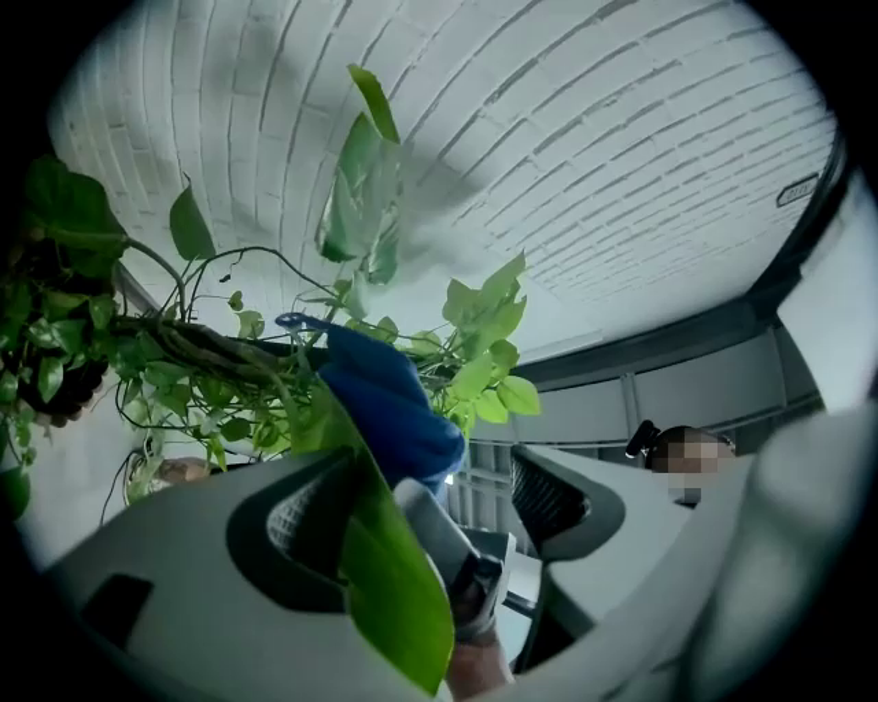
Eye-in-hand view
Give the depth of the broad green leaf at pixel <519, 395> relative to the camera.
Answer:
That's 0.653 m.
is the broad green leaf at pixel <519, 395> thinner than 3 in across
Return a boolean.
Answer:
False
